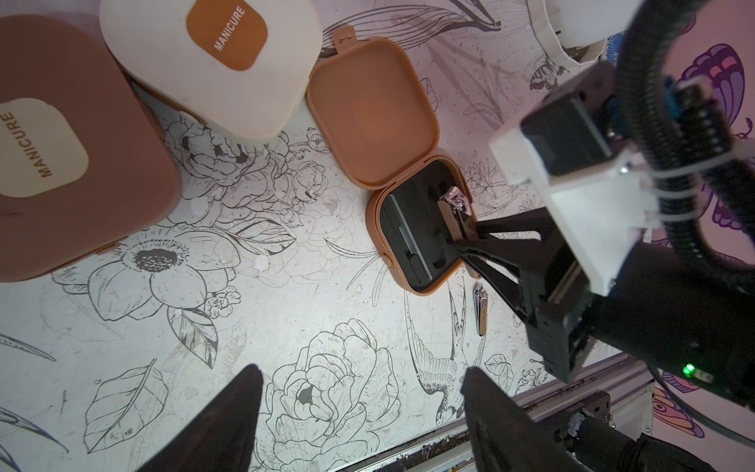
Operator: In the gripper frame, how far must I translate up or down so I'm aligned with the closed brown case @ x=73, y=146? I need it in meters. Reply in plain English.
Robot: Just 0.063 m up.
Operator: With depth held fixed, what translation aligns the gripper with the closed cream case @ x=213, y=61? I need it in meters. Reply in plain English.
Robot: Go 0.094 m left and 0.102 m up.
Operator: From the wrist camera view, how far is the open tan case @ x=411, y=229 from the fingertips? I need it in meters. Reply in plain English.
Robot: About 0.167 m from the open tan case @ x=411, y=229.
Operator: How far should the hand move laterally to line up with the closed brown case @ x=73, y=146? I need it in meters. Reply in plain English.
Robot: Close to 0.152 m left.
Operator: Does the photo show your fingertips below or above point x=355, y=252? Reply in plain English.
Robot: In the photo, the fingertips are below point x=355, y=252.
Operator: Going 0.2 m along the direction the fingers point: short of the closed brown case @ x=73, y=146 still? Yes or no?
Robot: no
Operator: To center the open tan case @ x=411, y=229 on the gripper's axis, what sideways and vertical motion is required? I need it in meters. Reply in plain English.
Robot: Aligning the claw with the open tan case @ x=411, y=229 in the gripper's own frame takes 0.044 m right and 0.021 m down.
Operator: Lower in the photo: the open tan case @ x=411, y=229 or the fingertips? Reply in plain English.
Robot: In the photo, the fingertips appear lower than the open tan case @ x=411, y=229.
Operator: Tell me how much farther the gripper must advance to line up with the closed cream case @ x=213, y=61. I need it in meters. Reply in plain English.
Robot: That'd be 0.131 m.
